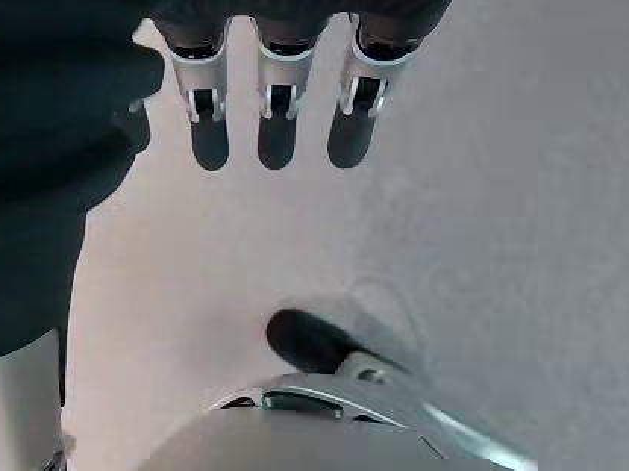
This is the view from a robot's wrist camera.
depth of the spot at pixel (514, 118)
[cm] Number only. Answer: 64.6
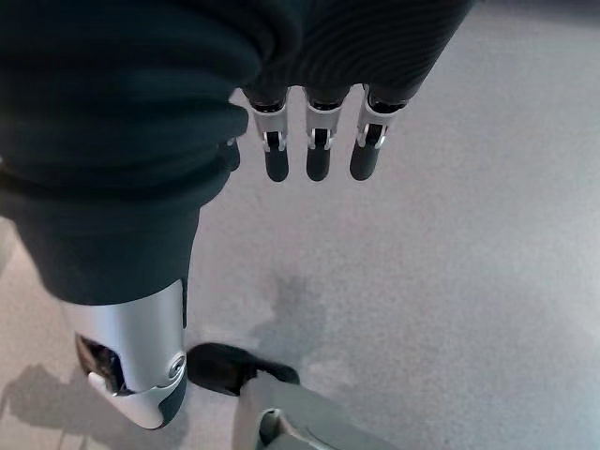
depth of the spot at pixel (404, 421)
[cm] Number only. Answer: 47.9
